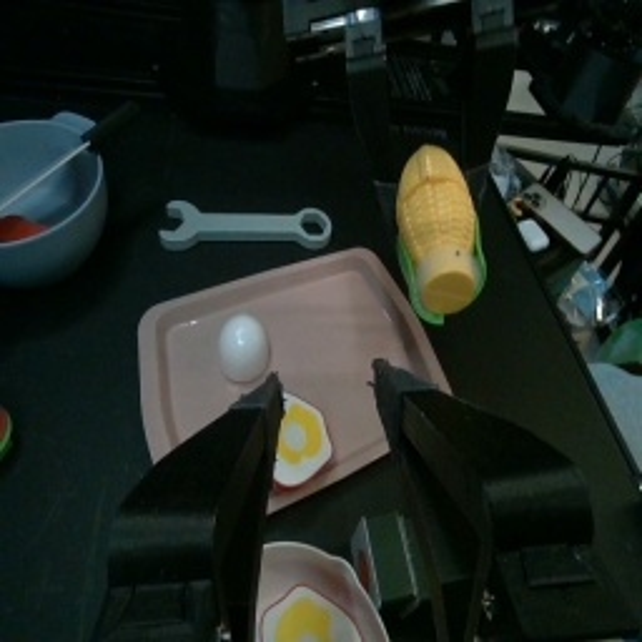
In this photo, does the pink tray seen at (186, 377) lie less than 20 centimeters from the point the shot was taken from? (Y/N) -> N
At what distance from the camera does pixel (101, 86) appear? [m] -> 0.460 meters
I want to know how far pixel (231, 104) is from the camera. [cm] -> 43.7 centimeters
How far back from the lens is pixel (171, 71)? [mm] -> 462 millimeters
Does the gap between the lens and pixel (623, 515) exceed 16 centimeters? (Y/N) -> Y
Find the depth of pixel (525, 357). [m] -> 0.342 meters
